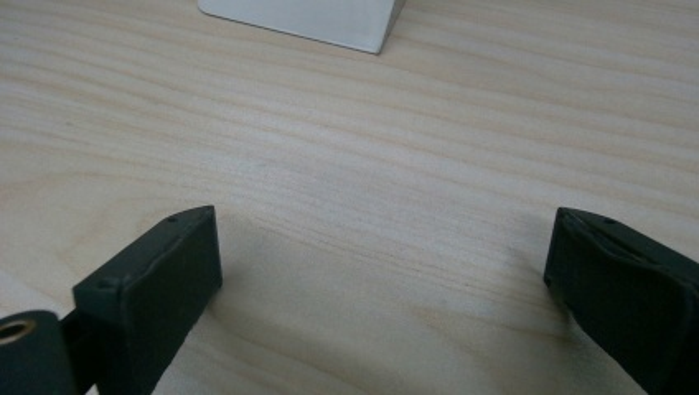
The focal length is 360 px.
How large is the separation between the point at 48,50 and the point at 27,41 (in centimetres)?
1.2

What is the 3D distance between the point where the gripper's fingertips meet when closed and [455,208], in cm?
2.4

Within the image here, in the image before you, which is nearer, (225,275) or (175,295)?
(175,295)

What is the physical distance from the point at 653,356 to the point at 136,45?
7.32 inches

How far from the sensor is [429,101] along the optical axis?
0.130 meters

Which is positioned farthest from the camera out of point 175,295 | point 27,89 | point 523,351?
point 27,89

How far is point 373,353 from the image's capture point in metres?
0.092

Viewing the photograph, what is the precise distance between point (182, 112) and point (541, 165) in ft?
0.411

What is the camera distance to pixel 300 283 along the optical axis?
10.0 centimetres

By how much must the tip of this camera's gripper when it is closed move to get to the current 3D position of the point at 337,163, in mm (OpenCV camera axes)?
(-13, -17, 6)

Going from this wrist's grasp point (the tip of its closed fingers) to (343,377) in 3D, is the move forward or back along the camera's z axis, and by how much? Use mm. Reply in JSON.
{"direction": "back", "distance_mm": 23}

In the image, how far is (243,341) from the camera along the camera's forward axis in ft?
0.306

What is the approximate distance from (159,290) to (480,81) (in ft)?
0.408

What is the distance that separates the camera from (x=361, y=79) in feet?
0.442

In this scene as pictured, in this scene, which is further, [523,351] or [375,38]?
[375,38]

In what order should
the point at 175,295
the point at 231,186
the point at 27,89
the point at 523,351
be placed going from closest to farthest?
the point at 175,295 → the point at 523,351 → the point at 231,186 → the point at 27,89

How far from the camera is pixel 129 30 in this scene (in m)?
0.151

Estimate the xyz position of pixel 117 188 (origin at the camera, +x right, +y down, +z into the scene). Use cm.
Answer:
(-7.5, -0.3, 11.5)

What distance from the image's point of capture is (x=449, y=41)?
0.472ft

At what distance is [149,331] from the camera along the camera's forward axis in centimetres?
6.0

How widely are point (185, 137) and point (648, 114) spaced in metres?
0.163

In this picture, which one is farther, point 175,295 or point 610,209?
point 610,209

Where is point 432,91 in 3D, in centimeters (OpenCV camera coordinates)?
(3.1, -3.9, 13.2)

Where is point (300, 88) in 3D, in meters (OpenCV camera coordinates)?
(-0.018, -0.041, 0.134)

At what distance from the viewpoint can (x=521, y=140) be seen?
4.77 inches

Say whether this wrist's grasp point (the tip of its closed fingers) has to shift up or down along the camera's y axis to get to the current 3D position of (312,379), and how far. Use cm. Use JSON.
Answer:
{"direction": "down", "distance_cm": 3.9}

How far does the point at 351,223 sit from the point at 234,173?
0.138 ft
